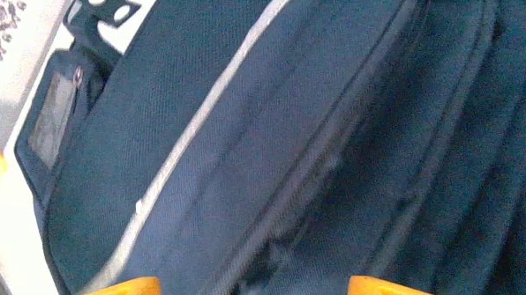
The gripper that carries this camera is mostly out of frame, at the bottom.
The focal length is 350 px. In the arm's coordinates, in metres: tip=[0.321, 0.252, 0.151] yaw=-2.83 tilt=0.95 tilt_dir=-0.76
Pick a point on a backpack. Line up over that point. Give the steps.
Backpack: at (173, 170)
Going straight down, the gripper lands at: (293, 292)
Gap right in the image ≈ -0.057 m
Gap up in the image ≈ 0.052 m
Image right, in the arm's axes = (cos(yaw), sin(yaw)) = (cos(-2.83), sin(-2.83)) = (-0.952, -0.307)
Image up, in the arm's axes = (-sin(yaw), cos(yaw)) = (0.307, -0.952)
Move = gap right × image right + gap up × image up = -0.057 × (-0.952, -0.307) + 0.052 × (0.307, -0.952) = (0.070, -0.032) m
Goal = tip + move = (0.321, 0.252) + (0.070, -0.032) = (0.391, 0.220) m
Distance to move = √(0.070² + (-0.032)²) = 0.077 m
Lined up before the move (within 0.02 m)? 0.077 ≥ 0.02, so no
